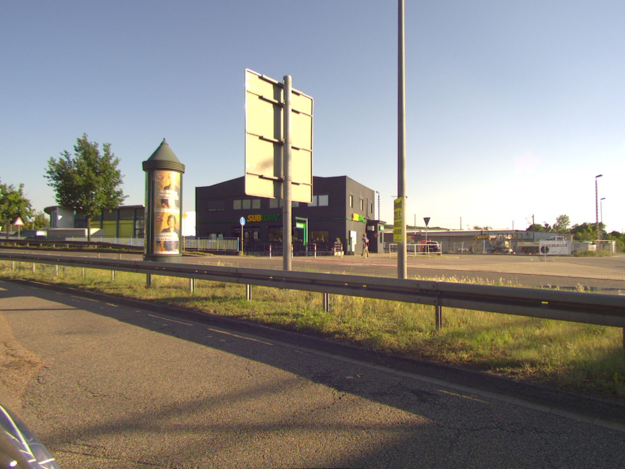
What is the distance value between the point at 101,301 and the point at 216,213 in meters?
34.2

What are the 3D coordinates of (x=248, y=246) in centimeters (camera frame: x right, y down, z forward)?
(-647, 115, 3969)

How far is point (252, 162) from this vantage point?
9.64m

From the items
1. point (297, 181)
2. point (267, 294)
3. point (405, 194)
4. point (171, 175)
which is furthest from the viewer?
point (171, 175)

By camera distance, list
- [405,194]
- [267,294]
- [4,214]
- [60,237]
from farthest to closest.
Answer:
1. [60,237]
2. [4,214]
3. [267,294]
4. [405,194]

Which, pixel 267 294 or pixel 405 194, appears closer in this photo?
pixel 405 194

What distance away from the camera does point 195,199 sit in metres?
43.9

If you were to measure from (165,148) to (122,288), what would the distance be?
8.29 m

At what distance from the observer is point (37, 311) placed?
26.9 feet

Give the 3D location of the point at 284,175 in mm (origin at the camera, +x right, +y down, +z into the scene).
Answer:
(-723, -1492, 10206)

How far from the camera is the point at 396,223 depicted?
27.1 ft

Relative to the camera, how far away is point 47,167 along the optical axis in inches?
1337

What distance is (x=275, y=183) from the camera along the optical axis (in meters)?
10.3

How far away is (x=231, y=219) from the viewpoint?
42.2m

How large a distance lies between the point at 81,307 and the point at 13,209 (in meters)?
40.1

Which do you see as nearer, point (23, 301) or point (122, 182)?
point (23, 301)

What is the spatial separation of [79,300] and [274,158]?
5.85 m

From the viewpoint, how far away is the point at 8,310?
8.45 m

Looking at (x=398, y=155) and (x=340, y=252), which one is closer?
(x=398, y=155)

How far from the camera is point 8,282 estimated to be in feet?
45.3

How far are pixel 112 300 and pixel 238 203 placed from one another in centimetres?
3316

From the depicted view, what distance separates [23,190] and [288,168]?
42.2 meters

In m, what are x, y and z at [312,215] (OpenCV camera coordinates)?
(0.04, -1.83, 38.14)
